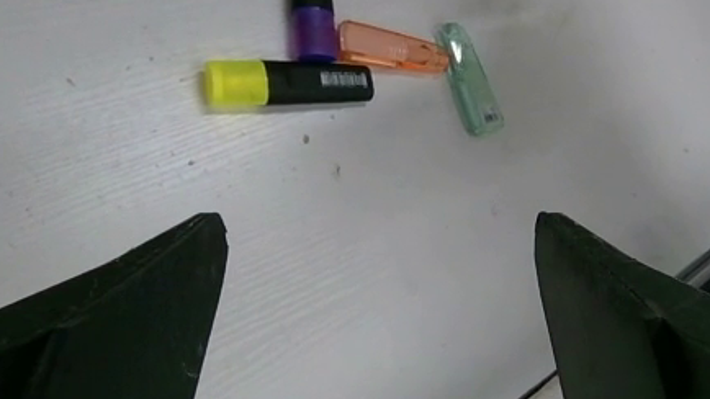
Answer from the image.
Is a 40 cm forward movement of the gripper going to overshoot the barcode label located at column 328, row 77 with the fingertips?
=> yes
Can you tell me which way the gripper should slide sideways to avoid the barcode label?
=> right
